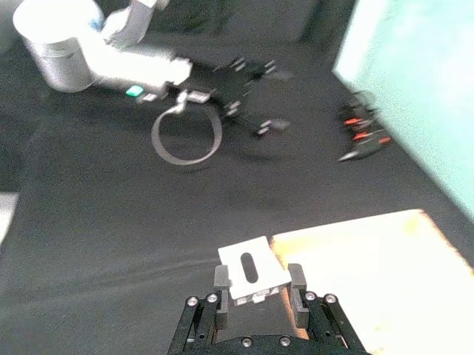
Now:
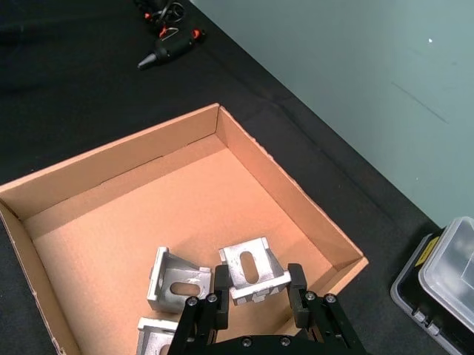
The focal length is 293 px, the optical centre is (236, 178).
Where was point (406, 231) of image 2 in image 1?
out of view
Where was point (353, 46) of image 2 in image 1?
out of view
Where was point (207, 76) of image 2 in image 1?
[391, 178]
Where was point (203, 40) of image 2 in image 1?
[385, 146]
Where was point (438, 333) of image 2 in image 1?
out of view
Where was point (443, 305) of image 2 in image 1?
out of view
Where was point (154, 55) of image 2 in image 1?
[353, 153]
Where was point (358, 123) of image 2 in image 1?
out of view
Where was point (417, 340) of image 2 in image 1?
out of view
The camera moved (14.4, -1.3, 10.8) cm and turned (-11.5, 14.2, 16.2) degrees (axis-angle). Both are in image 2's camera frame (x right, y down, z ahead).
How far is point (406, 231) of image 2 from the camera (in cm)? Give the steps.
Same point in image 1: out of view, so can't triangulate
Depth by eye ≈ 29.7 cm
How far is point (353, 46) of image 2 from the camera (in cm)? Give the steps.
Same point in image 1: out of view, so can't triangulate
Depth by eye ≈ 57.8 cm
